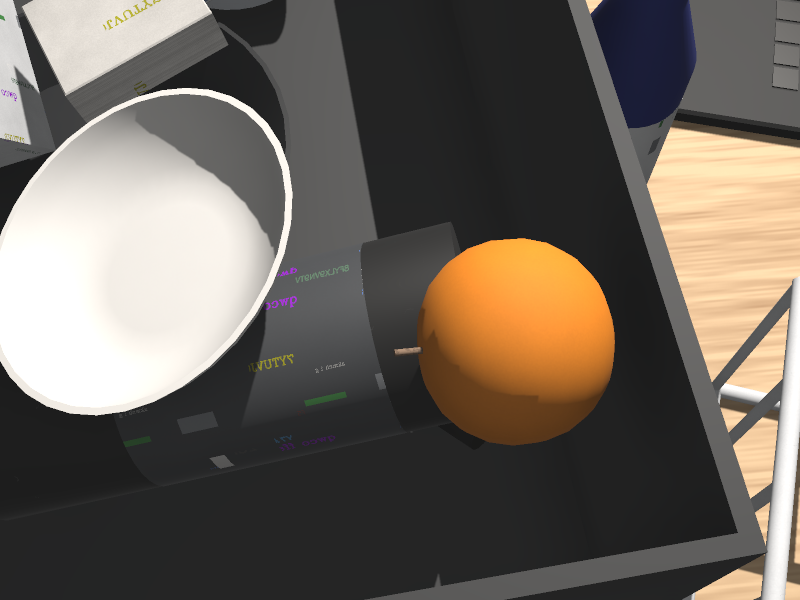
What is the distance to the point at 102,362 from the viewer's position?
1.305 feet

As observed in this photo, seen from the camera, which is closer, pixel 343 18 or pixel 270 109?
pixel 270 109

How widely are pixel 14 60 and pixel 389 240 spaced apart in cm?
28.1

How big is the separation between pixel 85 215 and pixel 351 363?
14.5 cm

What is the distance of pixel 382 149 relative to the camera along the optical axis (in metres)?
0.606

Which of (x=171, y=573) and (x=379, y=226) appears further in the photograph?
(x=379, y=226)

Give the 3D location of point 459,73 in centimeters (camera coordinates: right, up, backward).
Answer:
(4.0, 15.0, -63.1)

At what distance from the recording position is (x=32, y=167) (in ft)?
1.966

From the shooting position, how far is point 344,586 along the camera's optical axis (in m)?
0.491

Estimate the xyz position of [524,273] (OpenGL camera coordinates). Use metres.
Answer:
(0.042, 0.009, -0.319)

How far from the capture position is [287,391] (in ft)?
1.290

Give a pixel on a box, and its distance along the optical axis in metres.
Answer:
(120,45), 0.498 metres

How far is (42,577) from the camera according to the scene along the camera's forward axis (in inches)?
19.50

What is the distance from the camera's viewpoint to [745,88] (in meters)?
0.611

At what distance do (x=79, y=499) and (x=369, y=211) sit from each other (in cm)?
24.8

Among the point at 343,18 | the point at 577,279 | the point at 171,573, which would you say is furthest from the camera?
the point at 343,18

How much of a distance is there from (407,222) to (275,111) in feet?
0.341

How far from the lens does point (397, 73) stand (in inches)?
24.86
